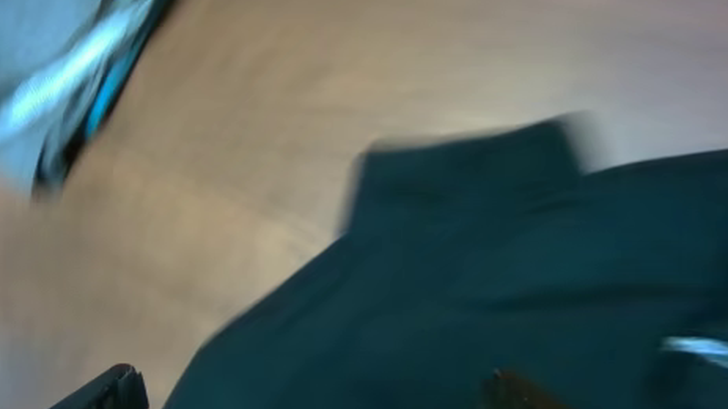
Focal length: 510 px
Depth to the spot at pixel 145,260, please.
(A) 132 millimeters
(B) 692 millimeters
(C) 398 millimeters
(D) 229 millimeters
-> (C) 398 millimeters
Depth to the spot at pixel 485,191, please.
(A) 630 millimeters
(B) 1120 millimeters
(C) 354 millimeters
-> (C) 354 millimeters
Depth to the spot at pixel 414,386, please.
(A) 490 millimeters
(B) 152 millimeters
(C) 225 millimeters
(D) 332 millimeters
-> (D) 332 millimeters
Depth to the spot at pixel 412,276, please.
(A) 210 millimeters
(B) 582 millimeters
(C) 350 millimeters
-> (C) 350 millimeters
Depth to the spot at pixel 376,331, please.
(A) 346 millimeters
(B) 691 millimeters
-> (A) 346 millimeters
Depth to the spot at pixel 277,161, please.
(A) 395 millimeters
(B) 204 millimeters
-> (A) 395 millimeters
